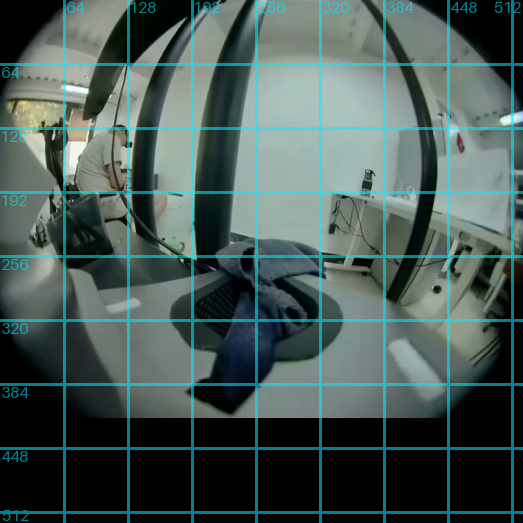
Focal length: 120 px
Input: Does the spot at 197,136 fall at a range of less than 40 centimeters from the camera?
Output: no
